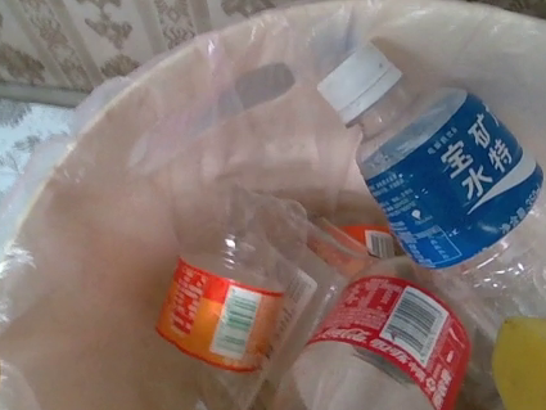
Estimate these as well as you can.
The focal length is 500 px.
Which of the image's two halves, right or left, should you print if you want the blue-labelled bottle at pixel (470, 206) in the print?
Right.
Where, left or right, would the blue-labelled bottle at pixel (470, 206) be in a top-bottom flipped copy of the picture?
Right.
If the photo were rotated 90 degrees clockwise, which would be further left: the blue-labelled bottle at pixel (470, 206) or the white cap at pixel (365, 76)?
The blue-labelled bottle.
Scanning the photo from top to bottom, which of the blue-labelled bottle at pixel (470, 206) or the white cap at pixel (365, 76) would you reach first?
The white cap.
